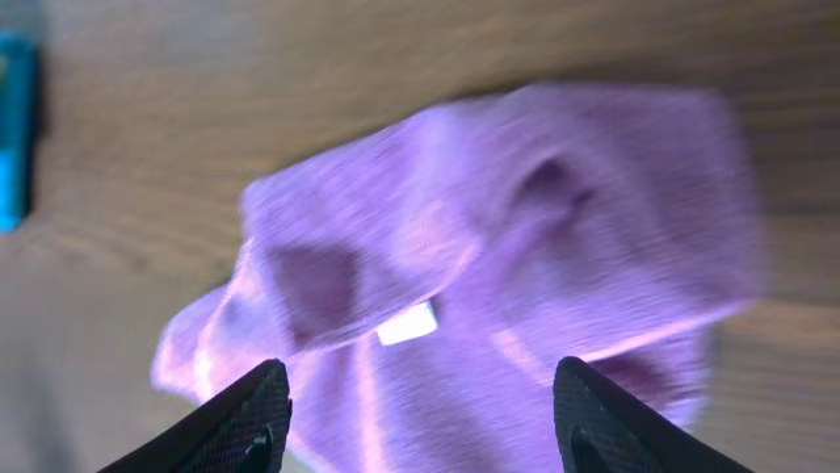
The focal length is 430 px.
Q: The purple cloth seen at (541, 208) sideways from the fingers: how far?
A. right: 0.048 m B. left: 0.048 m
A: A. right: 0.048 m
Q: Up-down offset from the TCP line to the purple cloth, per the wrist camera? Report lengths in meters.
A: Up: 0.012 m
Q: What's the approach-axis offset to the purple cloth from the fingertips?
A. 0.047 m B. 0.081 m
A: B. 0.081 m
